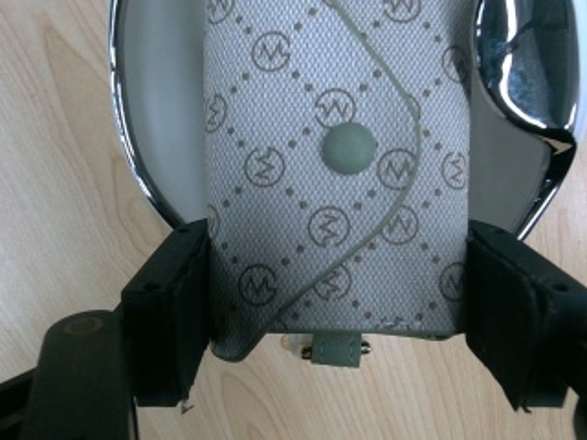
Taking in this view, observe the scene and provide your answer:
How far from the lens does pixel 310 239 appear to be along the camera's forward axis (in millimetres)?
82

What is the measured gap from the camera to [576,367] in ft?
0.219

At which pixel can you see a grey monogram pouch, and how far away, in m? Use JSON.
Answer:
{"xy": [336, 165], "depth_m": 0.080}

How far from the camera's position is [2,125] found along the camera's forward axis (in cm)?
16.8

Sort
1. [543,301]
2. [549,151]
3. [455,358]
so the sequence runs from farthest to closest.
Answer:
1. [455,358]
2. [549,151]
3. [543,301]

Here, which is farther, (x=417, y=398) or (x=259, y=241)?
(x=417, y=398)

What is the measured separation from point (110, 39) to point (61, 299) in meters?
0.135

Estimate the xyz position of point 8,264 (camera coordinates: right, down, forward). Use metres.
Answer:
(-0.129, 0.020, 0.181)

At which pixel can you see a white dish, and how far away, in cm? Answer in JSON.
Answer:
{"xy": [129, 138], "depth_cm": 11.4}

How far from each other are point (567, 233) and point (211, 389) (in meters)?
0.234

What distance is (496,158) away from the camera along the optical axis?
108mm

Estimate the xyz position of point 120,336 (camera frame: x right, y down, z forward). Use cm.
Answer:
(-2.8, 1.9, 6.4)

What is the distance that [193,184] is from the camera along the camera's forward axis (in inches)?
4.75

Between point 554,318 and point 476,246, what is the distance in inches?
0.85

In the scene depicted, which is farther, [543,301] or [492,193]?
[492,193]

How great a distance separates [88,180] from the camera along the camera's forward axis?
180mm

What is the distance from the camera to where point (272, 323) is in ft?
0.278

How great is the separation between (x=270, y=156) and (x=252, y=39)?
0.92 inches

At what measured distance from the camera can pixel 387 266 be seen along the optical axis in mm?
82
